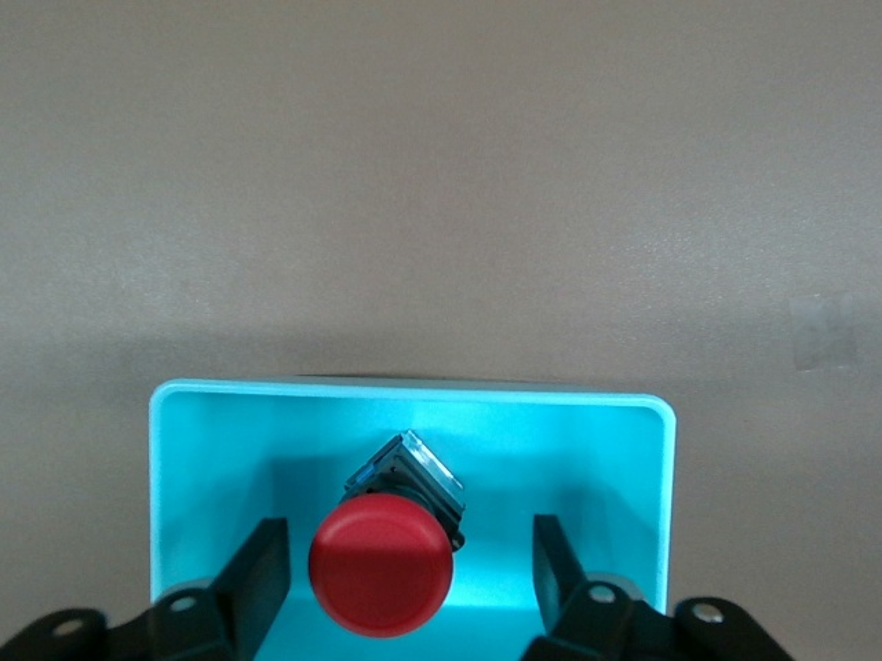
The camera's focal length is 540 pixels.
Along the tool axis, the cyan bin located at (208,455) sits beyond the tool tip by 0.7 centimeters.
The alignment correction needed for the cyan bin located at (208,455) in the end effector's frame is 6.5 centimeters to the left and 2.4 centimeters up.
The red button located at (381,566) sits 2.8 centimeters from the gripper's fingertips.
